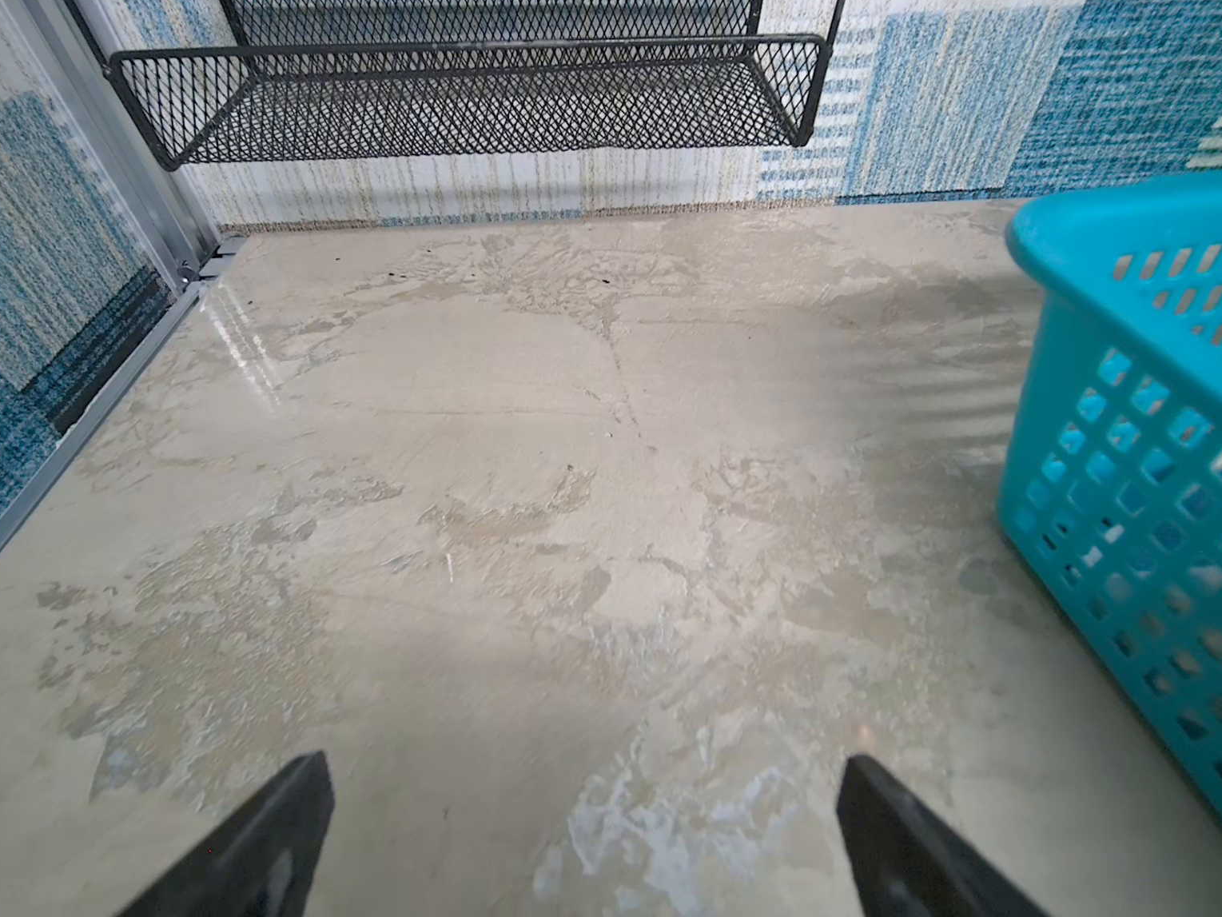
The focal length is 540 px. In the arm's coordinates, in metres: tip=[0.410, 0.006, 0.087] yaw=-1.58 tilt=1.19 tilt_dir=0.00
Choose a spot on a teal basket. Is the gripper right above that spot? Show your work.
Teal basket: at (1192, 492)
Going straight down, the gripper lands at: (591, 807)
Gap right in the picture ≈ 0.155 m
Gap up in the picture ≈ 0.049 m
Picture right, in the arm's axes = (cos(yaw), sin(yaw)) = (cos(-1.58), sin(-1.58)) = (-0.009, -1.000)
Picture up, in the arm's axes = (-sin(yaw), cos(yaw)) = (1.000, -0.009)
Move = gap right · picture right + gap up · picture up = 0.155 · (-0.009, -1.000) + 0.049 · (1.000, -0.009) = (0.048, -0.155) m
New position = tip + move = (0.410, 0.006) + (0.048, -0.155) = (0.458, -0.149) m
Distance to move = √(0.048² + (-0.155)²) = 0.162 m
Lined up (within 0.02 m)? 0.162 ≥ 0.02, so no
